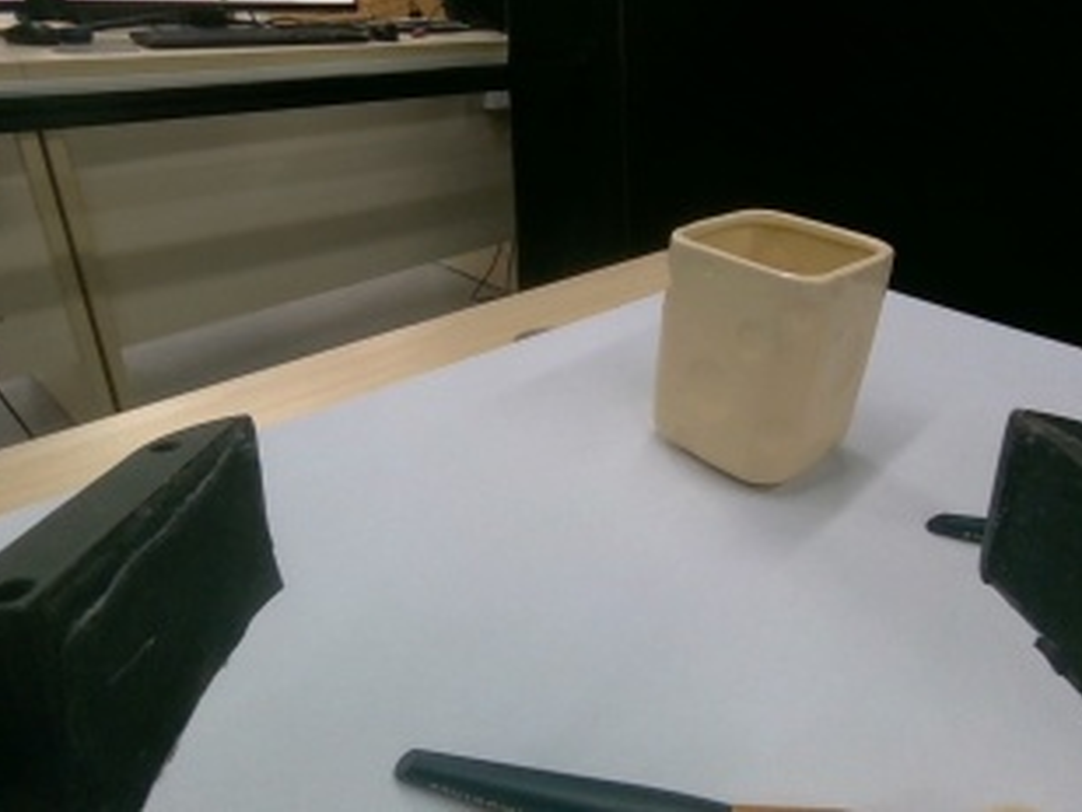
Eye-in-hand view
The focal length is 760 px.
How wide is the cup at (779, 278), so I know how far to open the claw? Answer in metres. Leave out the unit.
0.097
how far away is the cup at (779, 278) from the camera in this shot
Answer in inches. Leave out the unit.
12.1
